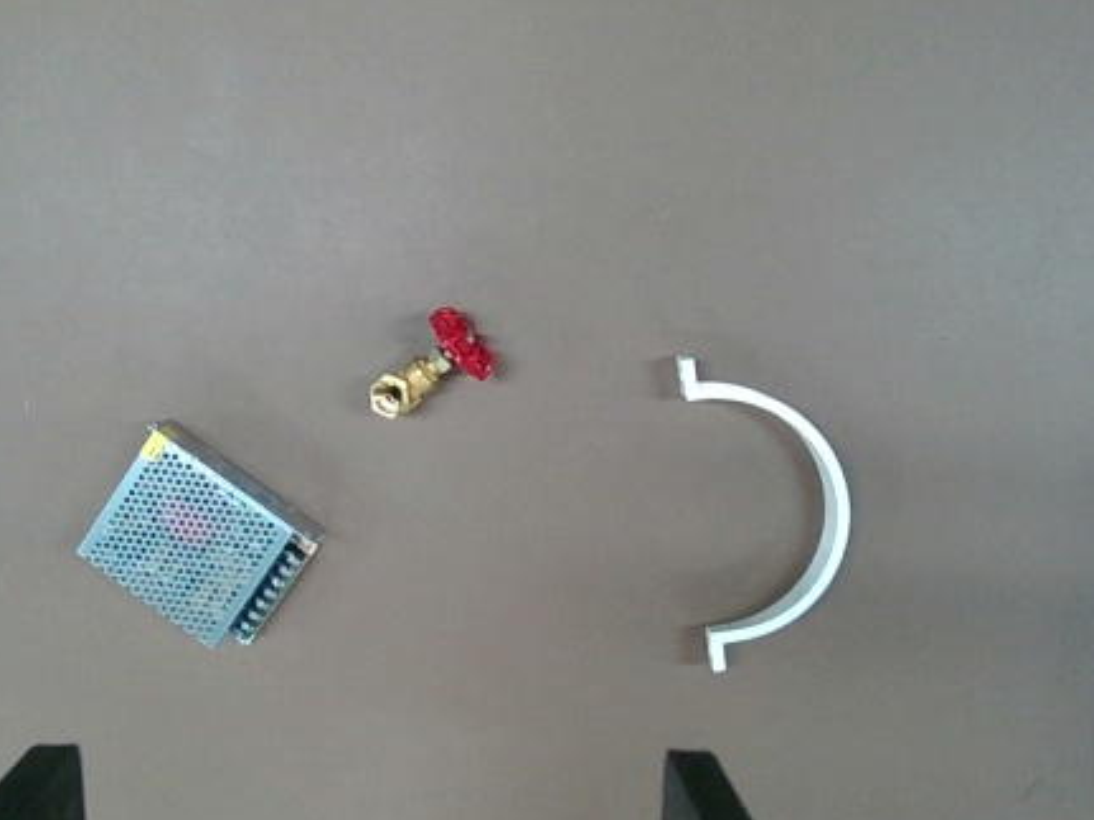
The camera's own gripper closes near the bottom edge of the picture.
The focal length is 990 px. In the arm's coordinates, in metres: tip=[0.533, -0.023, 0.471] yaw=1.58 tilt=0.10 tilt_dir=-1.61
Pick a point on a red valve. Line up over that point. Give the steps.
Red valve: pixel (463, 346)
Going straight down, the gripper lands at: (492, 465)
Offset right in the picture ~ -0.015 m
Offset up in the picture ~ 0.077 m
Picture right, in the arm's axes = (cos(yaw), sin(yaw)) = (cos(1.58), sin(1.58)) = (-0.009, 1.000)
Picture up, in the arm's axes = (-sin(yaw), cos(yaw)) = (-1.000, -0.009)
Move = offset right * picture right + offset up * picture up = -0.015 * (-0.009, 1.000) + 0.077 * (-1.000, -0.009) = (-0.077, -0.016) m
Goal = tip + move = (0.533, -0.023) + (-0.077, -0.016) = (0.456, -0.039) m
Length of the move = sqrt((-0.077)**2 + (-0.016)**2) = 0.079 m
Lined up already (within 0.02 m)? 0.079 >= 0.02, so no
